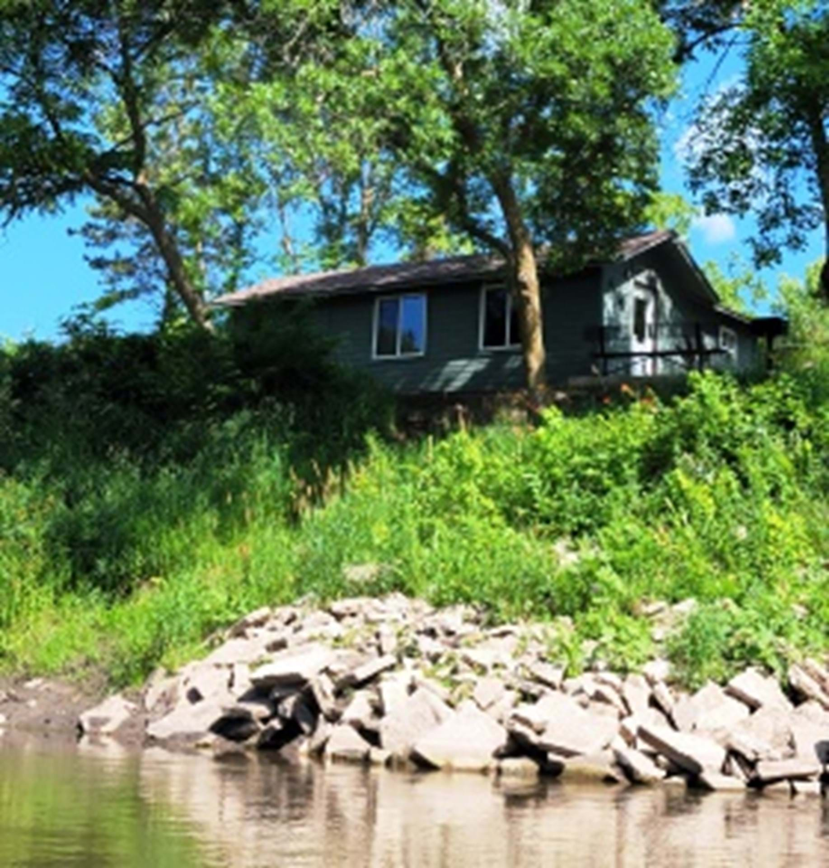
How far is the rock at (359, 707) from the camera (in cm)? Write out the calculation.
Edges: (367, 691), (347, 724)
True span ~ 27.9 cm
Apparent span = sqrt((367 - 347)**2 + (724 - 691)**2) = 39 px
Focal length ~ 1400 px
Distance from the camera = focal length * true span / apparent span = 1400 * 27.9 / 39 = 1001.5 cm
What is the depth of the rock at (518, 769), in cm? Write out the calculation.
Edges: (496, 767), (539, 767)
True span ~ 28.6 cm
Apparent span = 539 - 496 = 43 px
Distance from the camera = focal length * true span / apparent span = 1400 * 28.6 / 43 = 931.2 cm
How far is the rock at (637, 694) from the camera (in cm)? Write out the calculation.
Edges: (636, 674), (636, 715)
True span ~ 29.0 cm
Apparent span = 715 - 674 = 41 px
Distance from the camera = focal length * true span / apparent span = 1400 * 29.0 / 41 = 990.2 cm
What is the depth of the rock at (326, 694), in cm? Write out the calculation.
Edges: (315, 675), (337, 720)
True span ~ 37.3 cm
Apparent span = sqrt((337 - 315)**2 + (720 - 675)**2) = 50 px
Distance from the camera = focal length * true span / apparent span = 1400 * 37.3 / 50 = 1044.4 cm
